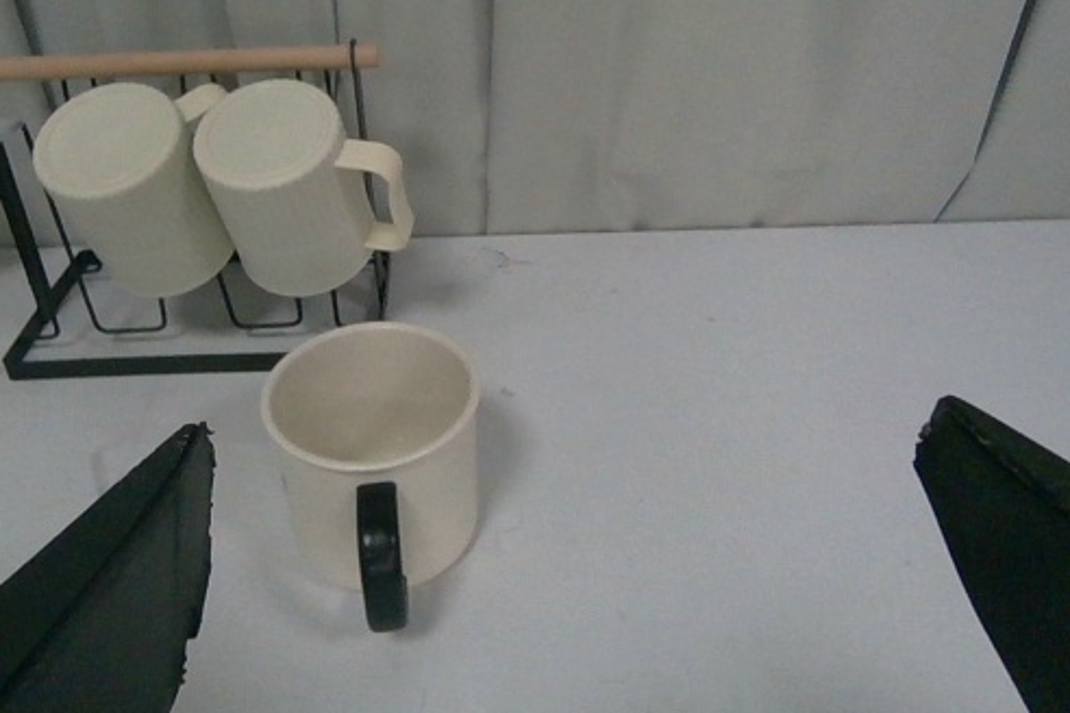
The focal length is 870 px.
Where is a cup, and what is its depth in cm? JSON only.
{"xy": [370, 403], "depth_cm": 44.3}
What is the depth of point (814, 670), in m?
0.352
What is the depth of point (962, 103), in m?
0.578
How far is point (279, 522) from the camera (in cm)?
42.6
